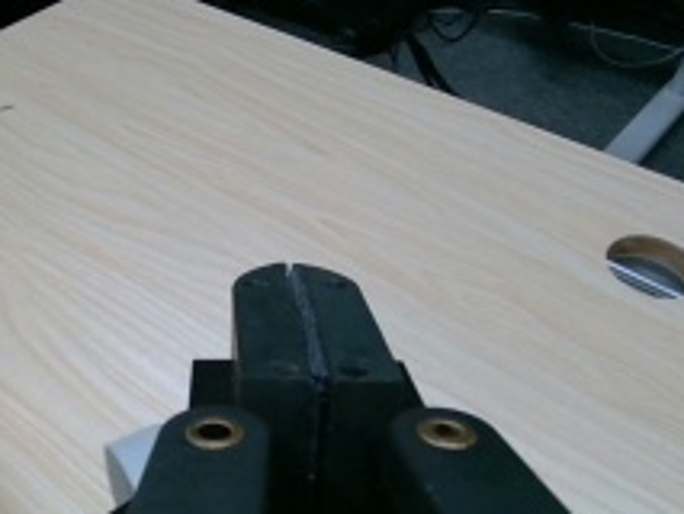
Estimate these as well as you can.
> the depth at pixel column 518, row 213, in cm?
44.8
> What's the range from the camera to pixel column 168, row 329, in cm?
36.7
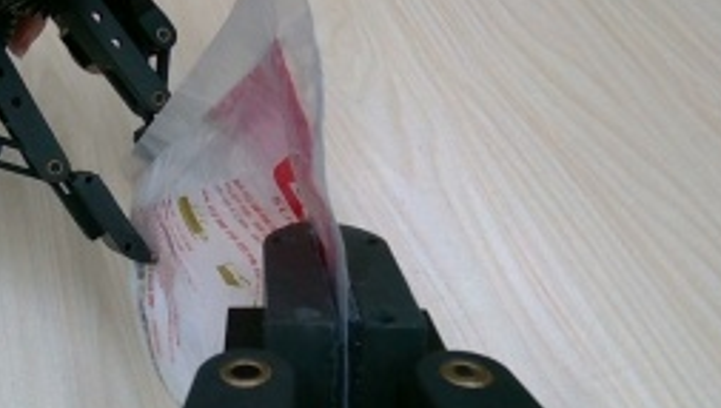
> the depth at pixel column 86, row 41, in cm?
20.2
> What's the range from the camera to pixel column 320, row 4, in cm?
39.8
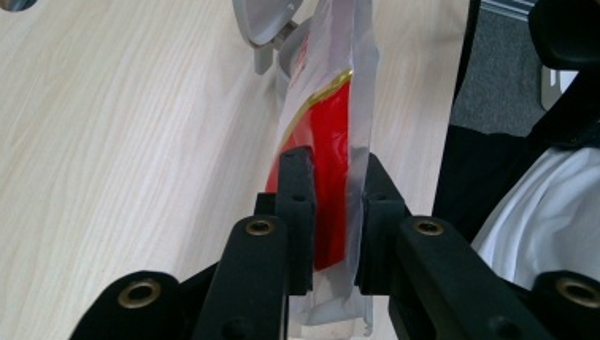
> the depth at pixel column 88, row 134, in cm?
35.5
> What's the range from the camera to pixel column 178, row 202, in cm?
33.8
